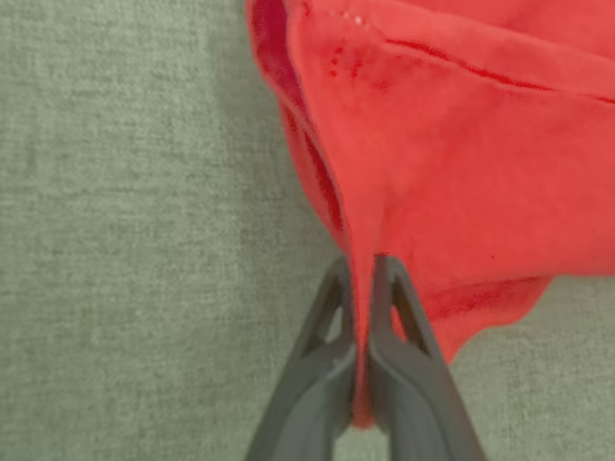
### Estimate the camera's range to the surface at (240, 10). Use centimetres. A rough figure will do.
~12 centimetres

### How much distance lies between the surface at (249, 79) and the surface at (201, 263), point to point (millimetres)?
~41 millimetres

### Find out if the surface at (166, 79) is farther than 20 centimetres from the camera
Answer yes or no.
No

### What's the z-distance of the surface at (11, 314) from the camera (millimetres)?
~102 millimetres

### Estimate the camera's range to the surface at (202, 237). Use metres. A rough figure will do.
~0.11 metres

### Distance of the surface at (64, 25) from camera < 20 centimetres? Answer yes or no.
Yes

